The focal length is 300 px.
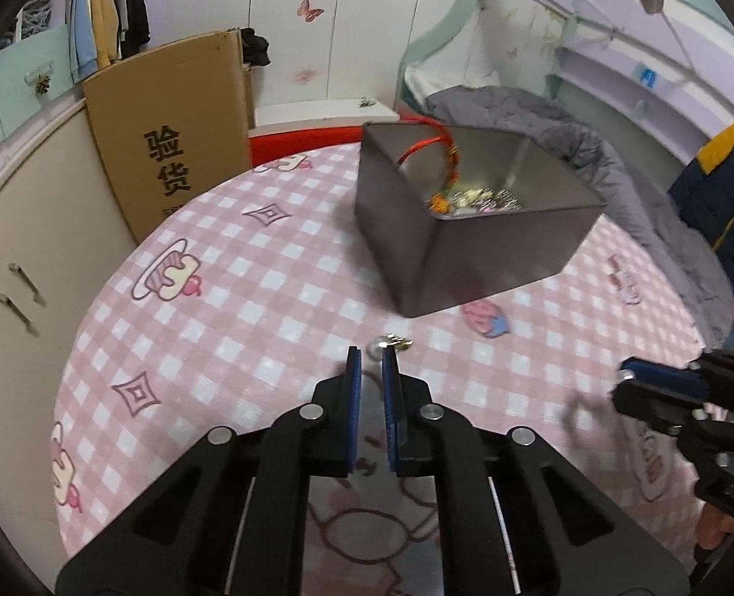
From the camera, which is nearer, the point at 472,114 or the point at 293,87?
the point at 472,114

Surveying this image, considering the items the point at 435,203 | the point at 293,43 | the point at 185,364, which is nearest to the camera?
the point at 185,364

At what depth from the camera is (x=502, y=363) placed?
143 mm

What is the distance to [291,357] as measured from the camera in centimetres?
13.6

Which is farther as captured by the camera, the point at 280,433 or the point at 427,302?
the point at 427,302

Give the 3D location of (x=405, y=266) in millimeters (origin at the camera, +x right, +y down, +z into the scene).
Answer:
(18, -15, 138)

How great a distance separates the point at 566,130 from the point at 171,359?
122.4 centimetres

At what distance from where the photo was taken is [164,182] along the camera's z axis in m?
0.66

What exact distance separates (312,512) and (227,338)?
0.09m

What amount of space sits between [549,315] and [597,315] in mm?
51

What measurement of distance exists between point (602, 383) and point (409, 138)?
19.7 cm

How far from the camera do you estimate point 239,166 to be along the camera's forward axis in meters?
0.75

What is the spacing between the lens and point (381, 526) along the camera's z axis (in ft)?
0.31

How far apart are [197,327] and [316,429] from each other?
100 mm

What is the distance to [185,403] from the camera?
114mm

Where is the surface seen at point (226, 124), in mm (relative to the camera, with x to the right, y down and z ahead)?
(-375, -452, 623)

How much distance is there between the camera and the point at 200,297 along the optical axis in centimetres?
14.9

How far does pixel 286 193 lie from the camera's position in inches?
8.19

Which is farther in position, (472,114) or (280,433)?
(472,114)

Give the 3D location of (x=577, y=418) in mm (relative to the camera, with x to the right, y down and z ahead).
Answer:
(116, 69, 124)

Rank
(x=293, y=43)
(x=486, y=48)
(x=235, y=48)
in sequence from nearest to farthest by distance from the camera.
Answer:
(x=235, y=48) < (x=293, y=43) < (x=486, y=48)

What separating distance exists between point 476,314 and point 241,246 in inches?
5.83

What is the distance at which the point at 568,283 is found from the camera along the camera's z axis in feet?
0.60
